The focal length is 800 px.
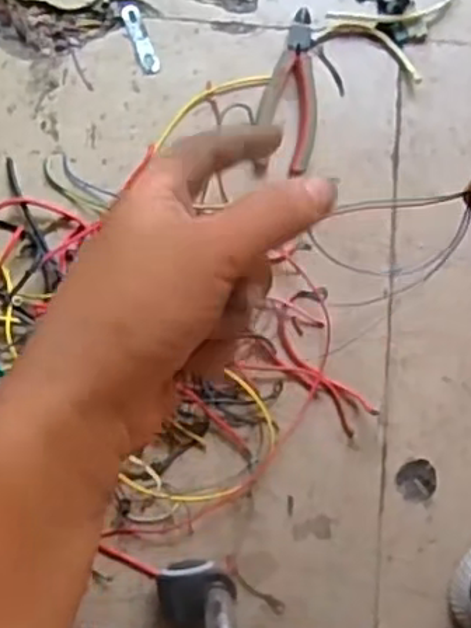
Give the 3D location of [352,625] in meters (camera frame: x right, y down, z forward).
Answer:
(0.100, 0.266, 0.678)

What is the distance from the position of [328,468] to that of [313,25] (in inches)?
15.74

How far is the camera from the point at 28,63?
726mm

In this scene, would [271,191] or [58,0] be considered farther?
[58,0]

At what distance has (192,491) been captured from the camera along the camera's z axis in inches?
27.17

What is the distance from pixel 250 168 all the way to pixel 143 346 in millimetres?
489

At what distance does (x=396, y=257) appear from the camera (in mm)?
722

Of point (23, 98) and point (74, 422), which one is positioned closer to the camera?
point (74, 422)

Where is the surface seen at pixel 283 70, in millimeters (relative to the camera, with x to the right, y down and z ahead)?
(43, -217, 728)

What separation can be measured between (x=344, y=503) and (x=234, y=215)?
0.48m

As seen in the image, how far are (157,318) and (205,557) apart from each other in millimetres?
474

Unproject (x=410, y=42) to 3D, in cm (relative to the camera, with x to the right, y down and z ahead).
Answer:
(15.9, -24.7, 74.5)

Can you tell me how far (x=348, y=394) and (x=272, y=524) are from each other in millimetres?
130

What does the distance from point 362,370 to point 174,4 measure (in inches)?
14.69

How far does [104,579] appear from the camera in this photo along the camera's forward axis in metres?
0.66

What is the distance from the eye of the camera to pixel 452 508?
2.299 feet

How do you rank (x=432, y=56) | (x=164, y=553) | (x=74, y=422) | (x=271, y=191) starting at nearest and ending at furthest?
(x=74, y=422) → (x=271, y=191) → (x=164, y=553) → (x=432, y=56)

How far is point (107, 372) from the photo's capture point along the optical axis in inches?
9.95

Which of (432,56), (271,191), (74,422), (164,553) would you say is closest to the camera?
(74,422)

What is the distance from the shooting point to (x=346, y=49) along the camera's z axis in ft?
2.43

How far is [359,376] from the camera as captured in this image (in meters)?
0.70

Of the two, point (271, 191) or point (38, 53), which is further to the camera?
point (38, 53)

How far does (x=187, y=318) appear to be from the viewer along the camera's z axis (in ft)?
0.85
